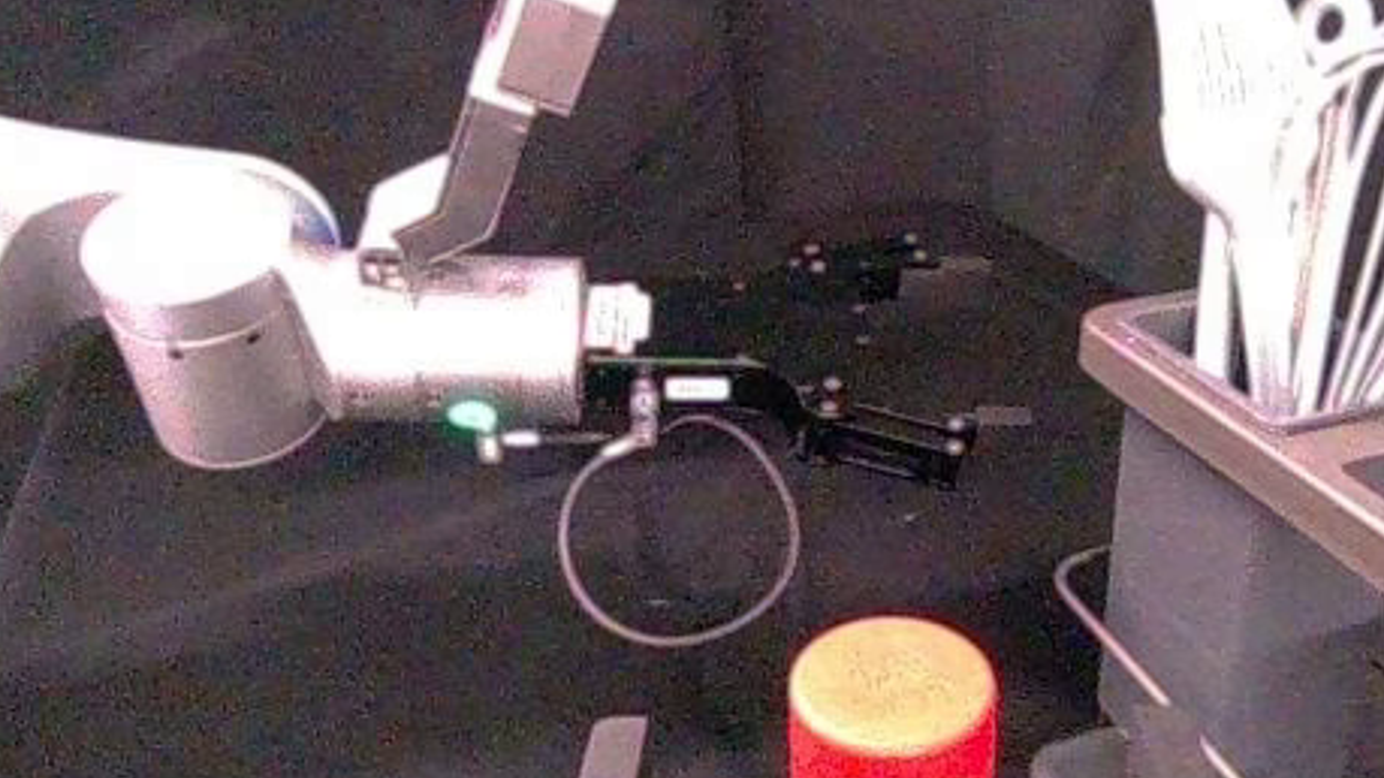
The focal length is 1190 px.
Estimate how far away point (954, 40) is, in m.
0.853
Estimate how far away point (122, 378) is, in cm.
64.8
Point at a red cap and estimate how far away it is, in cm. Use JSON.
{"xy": [894, 701], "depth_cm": 16.2}
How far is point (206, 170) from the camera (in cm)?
39.7
